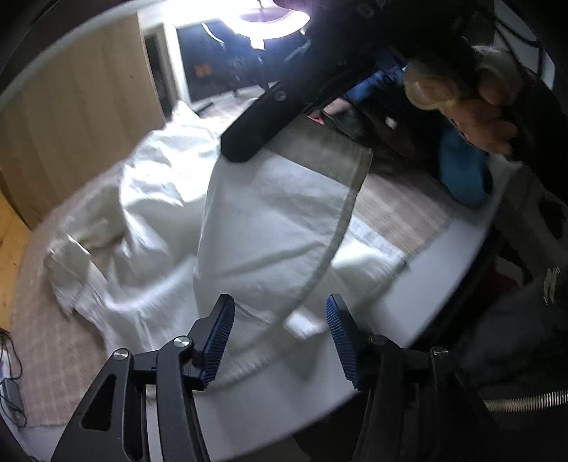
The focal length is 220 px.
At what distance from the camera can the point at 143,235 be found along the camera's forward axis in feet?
0.696

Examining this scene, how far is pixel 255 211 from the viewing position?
115mm

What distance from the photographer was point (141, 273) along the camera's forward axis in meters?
0.203

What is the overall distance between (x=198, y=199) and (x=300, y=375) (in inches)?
8.52

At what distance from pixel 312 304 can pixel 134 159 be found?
1.104ft

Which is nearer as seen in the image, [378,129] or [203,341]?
[203,341]

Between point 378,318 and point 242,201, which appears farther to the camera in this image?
point 378,318

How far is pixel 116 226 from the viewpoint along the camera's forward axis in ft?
0.840

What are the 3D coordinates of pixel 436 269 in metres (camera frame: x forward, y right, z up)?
(0.231, 0.203, -0.040)

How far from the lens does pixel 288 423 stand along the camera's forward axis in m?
0.146

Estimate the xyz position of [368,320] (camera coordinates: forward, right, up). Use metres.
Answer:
(0.203, 0.090, -0.084)

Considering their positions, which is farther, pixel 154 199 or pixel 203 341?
pixel 154 199

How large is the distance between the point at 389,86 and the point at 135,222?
1.344 ft

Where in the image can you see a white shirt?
[266,220]

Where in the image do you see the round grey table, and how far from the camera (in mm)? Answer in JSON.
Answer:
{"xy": [426, 277], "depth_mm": 227}

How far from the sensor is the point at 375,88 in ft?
0.886

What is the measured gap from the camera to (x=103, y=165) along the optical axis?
0.417 m

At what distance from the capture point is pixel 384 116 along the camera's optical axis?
286 mm

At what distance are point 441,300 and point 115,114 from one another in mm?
751
